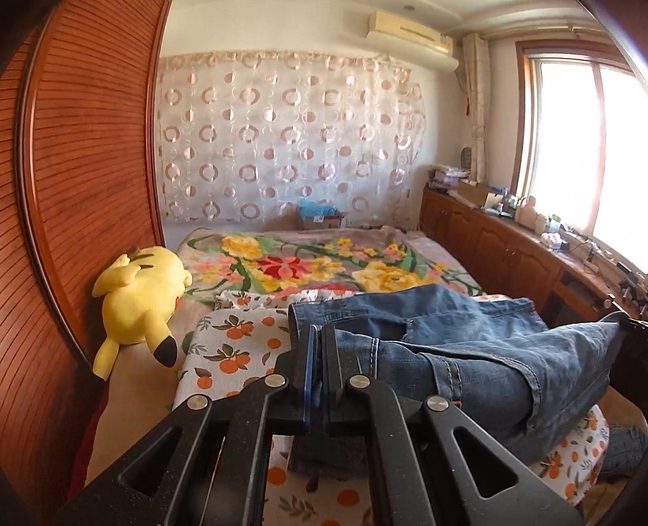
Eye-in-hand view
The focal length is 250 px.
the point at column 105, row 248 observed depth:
56 cm.
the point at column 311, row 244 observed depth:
123 cm.
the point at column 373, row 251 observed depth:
123 cm.
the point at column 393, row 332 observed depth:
33 cm.
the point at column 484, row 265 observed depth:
147 cm.
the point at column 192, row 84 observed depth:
132 cm.
